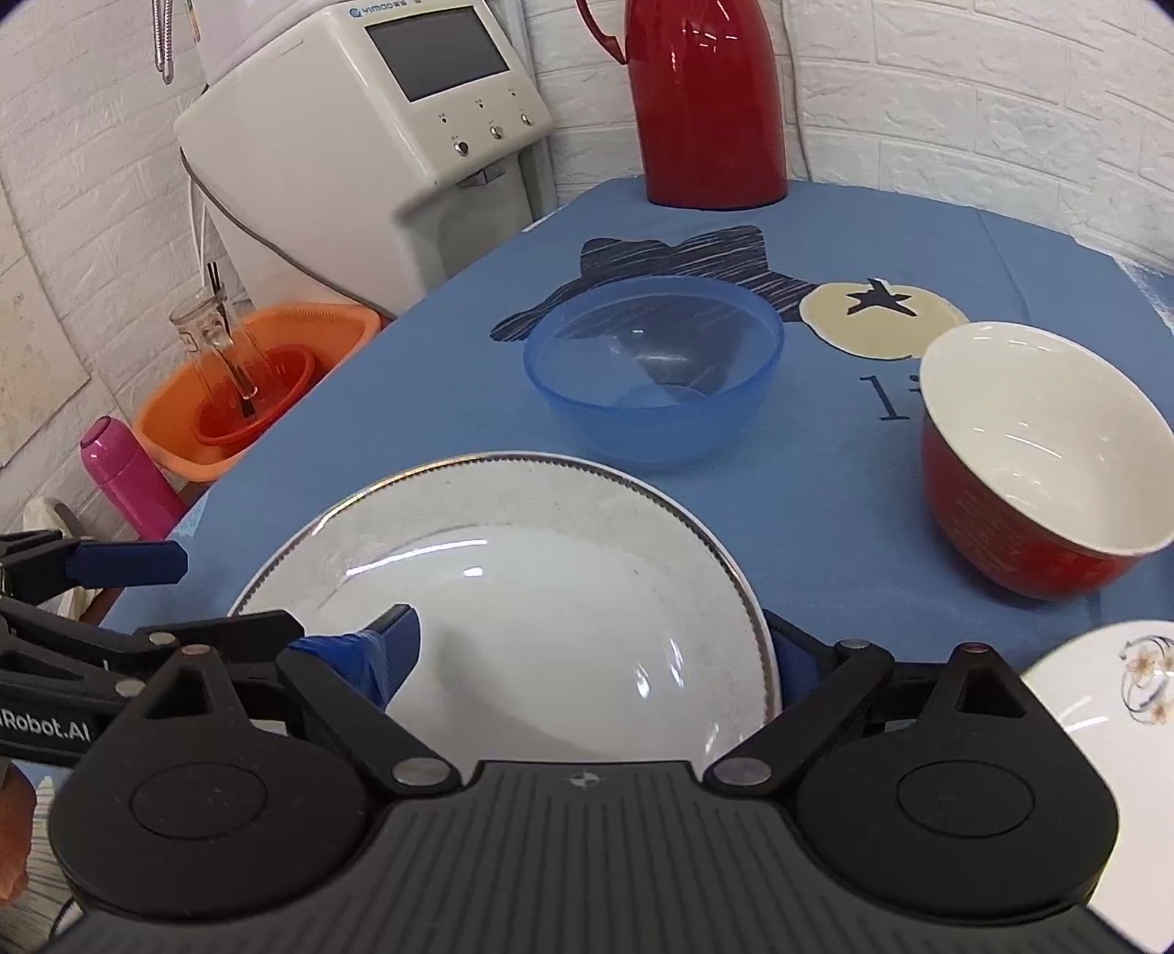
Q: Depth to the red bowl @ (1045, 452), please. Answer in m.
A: 0.155 m
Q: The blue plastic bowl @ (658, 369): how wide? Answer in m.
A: 0.091 m
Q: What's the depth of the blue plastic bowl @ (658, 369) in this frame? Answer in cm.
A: 24.6 cm
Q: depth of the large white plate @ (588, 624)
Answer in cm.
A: 14.8 cm
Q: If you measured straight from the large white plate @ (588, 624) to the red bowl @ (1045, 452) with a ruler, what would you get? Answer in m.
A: 0.183 m
